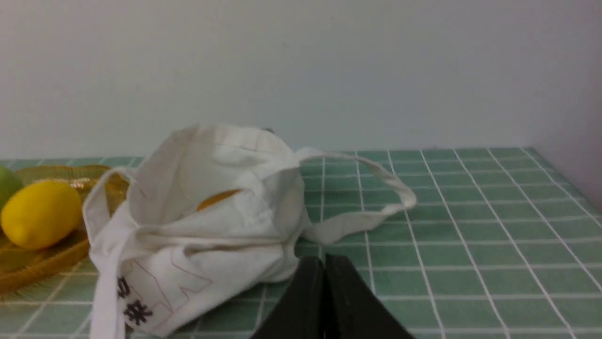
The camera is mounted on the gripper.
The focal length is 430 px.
range to pixel [86, 68]	54 cm
lens-to-pixel [29, 141] distance	60 cm
pixel [401, 188] distance to camera	41 cm
which nearer pixel [208, 141] vs pixel [516, 306]	pixel [516, 306]
Distance (pixel [29, 141], pixel [208, 141])	32 cm
pixel [66, 281] depth from viewpoint	35 cm
measured depth of pixel [578, 238]	40 cm
